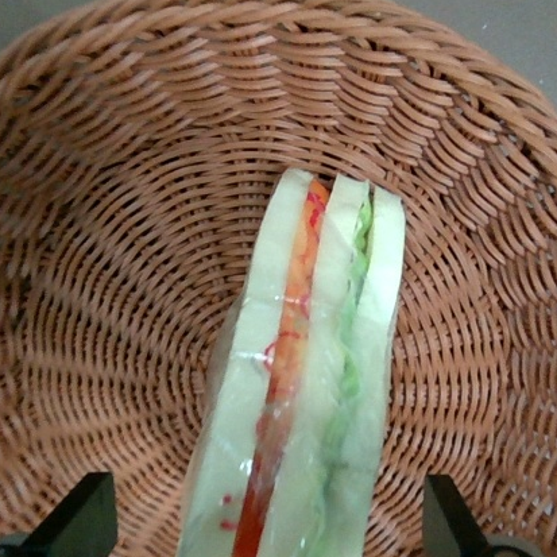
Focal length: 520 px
The hand-frame displacement from the fingertips to the sandwich at (309,416) is 11 millimeters to the right, 29 millimeters up and 19 millimeters back.
To bring the tool in line with the reddish-brown wicker basket at (81,254), nudge it left.
The range from the camera to the reddish-brown wicker basket at (81,254) is 221 millimeters.
